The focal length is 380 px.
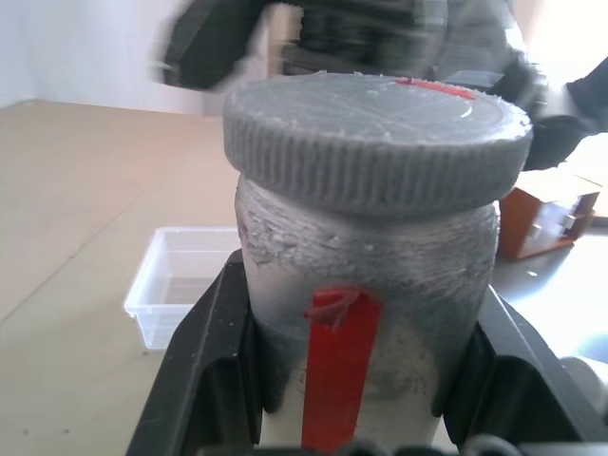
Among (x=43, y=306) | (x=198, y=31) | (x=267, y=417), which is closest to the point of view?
(x=267, y=417)

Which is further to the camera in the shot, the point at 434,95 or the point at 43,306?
the point at 43,306

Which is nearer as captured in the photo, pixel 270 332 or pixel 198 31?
pixel 270 332

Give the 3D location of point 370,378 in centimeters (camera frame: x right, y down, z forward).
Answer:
(1.1, 2.4, 6.1)

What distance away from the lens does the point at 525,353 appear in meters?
0.060

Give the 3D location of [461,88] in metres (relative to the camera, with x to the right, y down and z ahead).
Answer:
(0.030, -0.027, 0.072)

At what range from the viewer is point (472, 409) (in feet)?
0.214

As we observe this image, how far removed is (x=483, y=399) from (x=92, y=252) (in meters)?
0.366

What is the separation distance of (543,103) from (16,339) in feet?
1.302

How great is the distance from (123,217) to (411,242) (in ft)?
1.354

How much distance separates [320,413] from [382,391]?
12mm

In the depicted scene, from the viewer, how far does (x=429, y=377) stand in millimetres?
63

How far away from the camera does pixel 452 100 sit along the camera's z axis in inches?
2.56

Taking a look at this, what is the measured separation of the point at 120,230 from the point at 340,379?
0.379 m

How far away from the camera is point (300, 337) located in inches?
2.37

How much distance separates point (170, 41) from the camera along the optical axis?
0.105 metres

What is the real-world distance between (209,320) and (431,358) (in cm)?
3.8

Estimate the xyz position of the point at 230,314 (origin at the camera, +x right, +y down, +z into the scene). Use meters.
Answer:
(-0.013, 0.015, 0.065)

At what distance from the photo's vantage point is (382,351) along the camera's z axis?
58 mm

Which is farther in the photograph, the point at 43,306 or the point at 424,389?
the point at 43,306

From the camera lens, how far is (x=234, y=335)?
62 millimetres

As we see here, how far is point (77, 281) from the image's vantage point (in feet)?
1.022

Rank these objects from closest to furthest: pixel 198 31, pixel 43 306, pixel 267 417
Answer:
1. pixel 267 417
2. pixel 198 31
3. pixel 43 306
